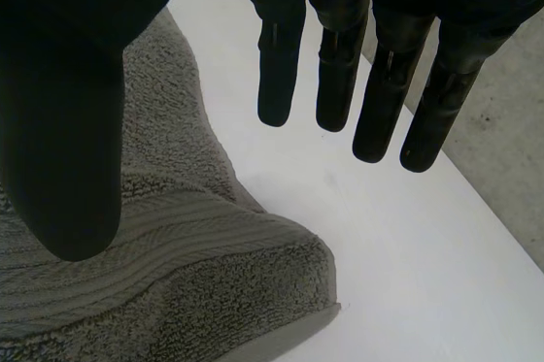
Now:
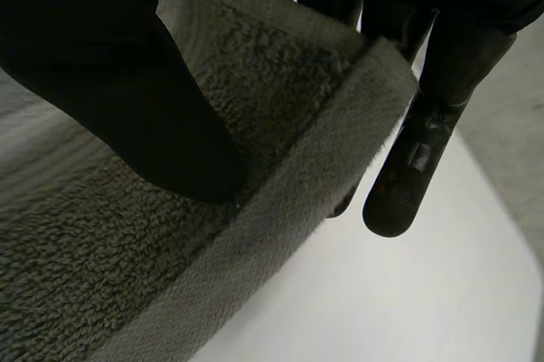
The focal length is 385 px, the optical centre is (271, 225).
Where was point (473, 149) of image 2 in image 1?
[535, 256]
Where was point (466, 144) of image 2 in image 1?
[527, 251]
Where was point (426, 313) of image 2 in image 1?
out of view
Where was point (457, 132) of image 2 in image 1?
[515, 239]
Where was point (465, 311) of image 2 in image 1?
out of view
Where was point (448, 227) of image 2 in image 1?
[533, 360]
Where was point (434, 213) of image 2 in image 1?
[516, 346]
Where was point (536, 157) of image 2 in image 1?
out of view
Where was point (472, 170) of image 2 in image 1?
[539, 280]
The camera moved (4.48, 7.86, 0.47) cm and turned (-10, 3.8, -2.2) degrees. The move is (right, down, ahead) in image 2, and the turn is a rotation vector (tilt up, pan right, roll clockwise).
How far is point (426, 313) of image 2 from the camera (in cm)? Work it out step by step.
Match in image 1: out of view, so can't triangulate
Estimated depth ≈ 34.7 cm
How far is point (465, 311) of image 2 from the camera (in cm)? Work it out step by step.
Match in image 1: out of view, so can't triangulate
Estimated depth ≈ 39.3 cm
